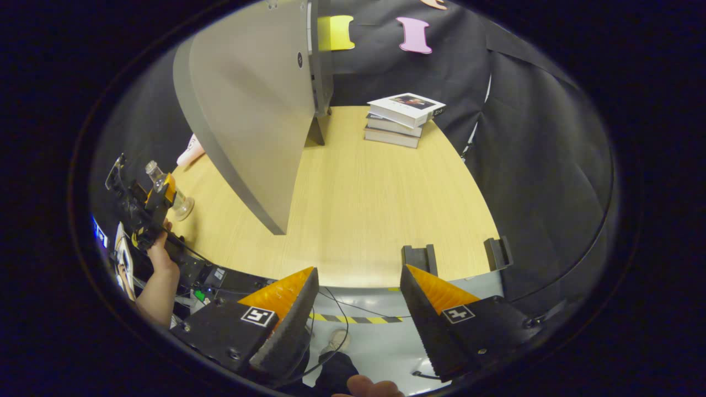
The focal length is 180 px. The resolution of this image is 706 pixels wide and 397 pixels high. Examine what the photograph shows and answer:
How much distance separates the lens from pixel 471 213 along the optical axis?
1.031 feet

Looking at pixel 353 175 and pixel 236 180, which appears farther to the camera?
pixel 353 175

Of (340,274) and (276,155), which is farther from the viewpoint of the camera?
(340,274)

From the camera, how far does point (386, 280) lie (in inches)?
9.76

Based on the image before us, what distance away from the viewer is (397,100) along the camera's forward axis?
44.0 centimetres

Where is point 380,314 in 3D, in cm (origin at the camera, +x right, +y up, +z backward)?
(14.5, -68.7, -77.8)

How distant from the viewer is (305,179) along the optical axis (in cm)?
38.8

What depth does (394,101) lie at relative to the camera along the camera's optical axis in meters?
0.430

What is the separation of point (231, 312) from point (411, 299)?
0.118 meters

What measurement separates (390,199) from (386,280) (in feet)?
0.579

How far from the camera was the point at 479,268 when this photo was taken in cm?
24.0

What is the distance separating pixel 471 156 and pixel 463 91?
1.552 feet

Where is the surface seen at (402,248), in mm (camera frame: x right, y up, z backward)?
(79, -85, -275)

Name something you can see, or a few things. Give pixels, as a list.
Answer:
- bottle (177, 205)

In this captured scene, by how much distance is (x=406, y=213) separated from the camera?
32.5 cm

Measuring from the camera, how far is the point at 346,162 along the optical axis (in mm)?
418

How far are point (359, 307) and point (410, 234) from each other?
30.41 inches

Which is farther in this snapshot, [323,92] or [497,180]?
[497,180]
